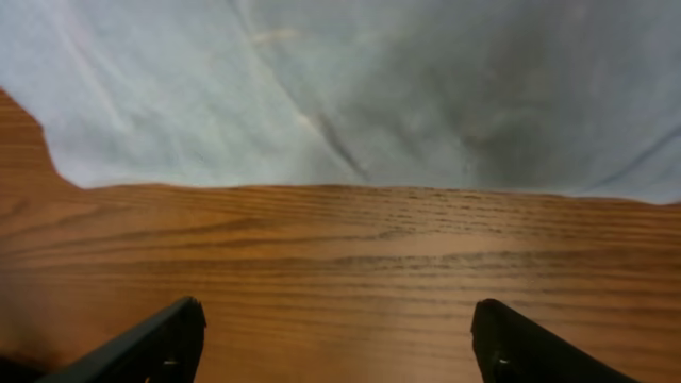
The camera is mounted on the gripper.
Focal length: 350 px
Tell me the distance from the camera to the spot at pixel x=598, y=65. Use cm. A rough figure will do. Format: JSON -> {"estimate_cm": 11}
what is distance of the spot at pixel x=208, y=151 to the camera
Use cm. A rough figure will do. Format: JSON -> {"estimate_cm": 17}
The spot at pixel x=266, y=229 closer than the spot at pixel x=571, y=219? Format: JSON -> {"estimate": false}
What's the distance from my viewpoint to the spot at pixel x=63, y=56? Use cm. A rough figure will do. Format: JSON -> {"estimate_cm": 17}
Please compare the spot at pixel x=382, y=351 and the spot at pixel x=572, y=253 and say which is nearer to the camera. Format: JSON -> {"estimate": "spot at pixel x=572, y=253"}
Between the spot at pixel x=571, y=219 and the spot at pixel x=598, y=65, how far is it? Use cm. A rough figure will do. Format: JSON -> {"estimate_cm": 5}
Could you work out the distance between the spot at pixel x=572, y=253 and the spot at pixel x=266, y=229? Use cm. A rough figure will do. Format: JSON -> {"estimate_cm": 14}
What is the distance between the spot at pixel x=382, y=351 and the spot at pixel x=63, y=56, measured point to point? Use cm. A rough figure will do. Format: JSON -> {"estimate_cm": 22}
